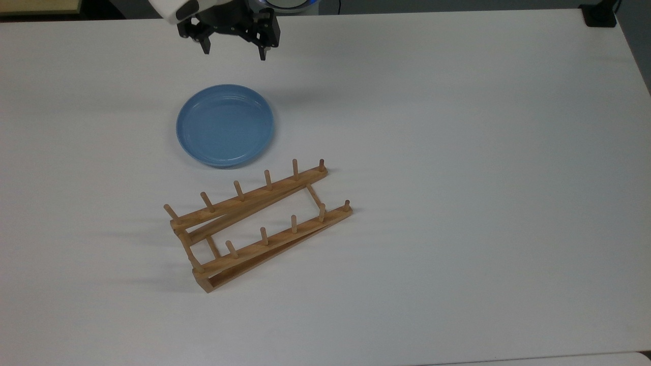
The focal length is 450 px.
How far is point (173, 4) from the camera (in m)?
0.541
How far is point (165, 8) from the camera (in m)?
0.542
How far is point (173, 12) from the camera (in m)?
0.547
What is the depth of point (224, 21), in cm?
61.5
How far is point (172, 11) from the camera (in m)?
0.544
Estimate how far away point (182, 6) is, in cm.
54.8
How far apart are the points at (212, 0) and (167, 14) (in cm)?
5.8
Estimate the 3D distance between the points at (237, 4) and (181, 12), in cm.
8.1
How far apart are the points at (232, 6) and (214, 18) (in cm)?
3.1
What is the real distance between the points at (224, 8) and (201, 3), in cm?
4.0
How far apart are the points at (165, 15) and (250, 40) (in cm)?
16.2
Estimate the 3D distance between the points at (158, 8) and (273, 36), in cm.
17.9
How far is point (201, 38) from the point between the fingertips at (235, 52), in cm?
6.4
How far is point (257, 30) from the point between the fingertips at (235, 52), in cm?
7.0
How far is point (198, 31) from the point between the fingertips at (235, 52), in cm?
7.0
